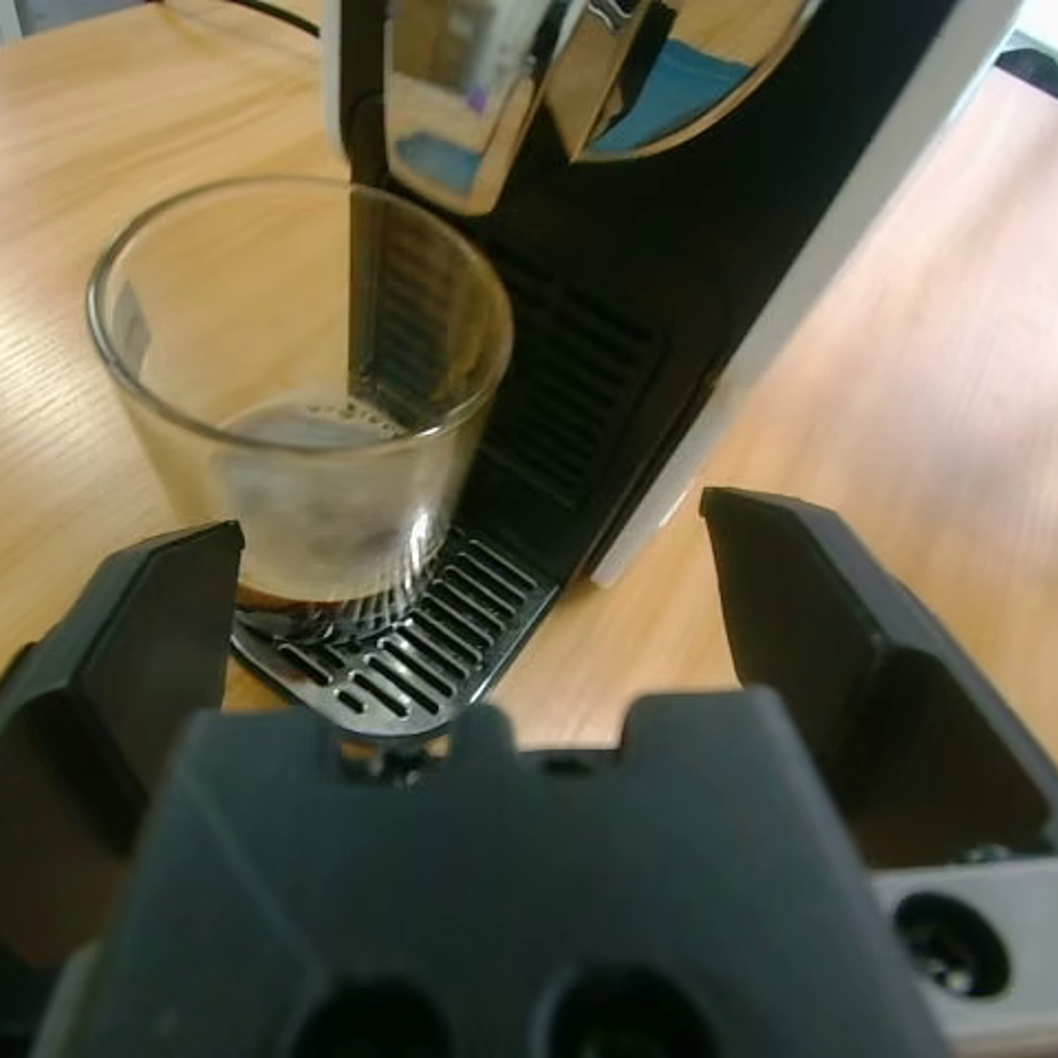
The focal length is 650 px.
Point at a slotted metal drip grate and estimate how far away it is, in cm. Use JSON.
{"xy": [400, 682], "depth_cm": 16.7}
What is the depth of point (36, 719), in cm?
7.4
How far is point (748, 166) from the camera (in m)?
0.10
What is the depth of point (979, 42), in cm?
7.7
